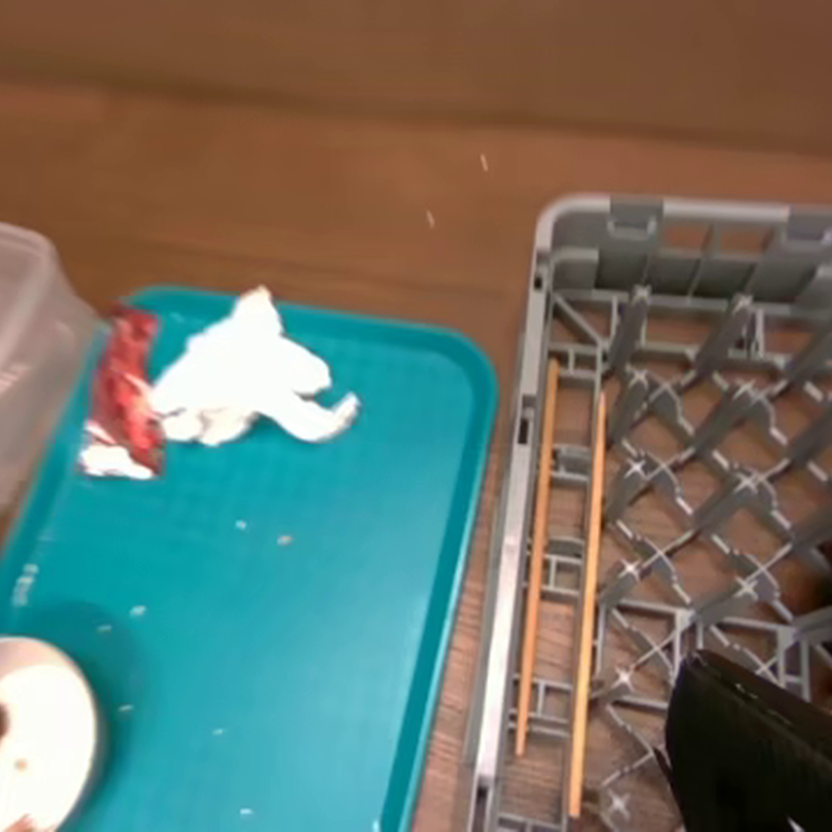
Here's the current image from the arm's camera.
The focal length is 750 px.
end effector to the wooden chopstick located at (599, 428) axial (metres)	0.352
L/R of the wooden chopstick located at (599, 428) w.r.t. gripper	right
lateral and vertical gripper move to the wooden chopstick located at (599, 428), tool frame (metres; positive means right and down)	(0.180, 0.133)
